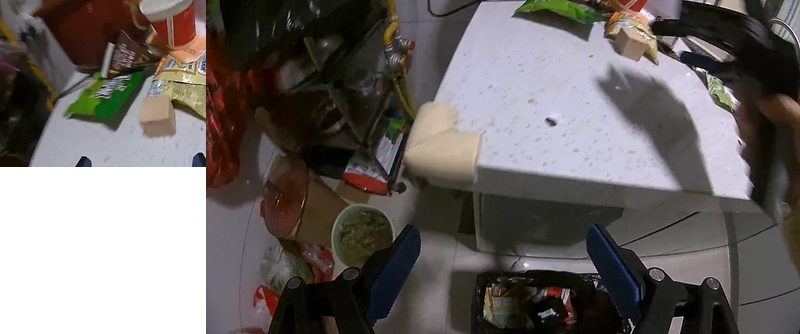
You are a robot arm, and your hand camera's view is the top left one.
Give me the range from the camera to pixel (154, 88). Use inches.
It's about 9.2 in away.

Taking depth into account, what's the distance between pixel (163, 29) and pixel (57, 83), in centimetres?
It comes to 63.4 cm.

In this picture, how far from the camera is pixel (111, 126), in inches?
Roughly 10.5 in from the viewpoint.

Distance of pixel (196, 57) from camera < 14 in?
yes

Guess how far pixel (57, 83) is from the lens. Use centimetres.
80.2 cm or so.

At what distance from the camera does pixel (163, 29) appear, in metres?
0.236 m, roughly.

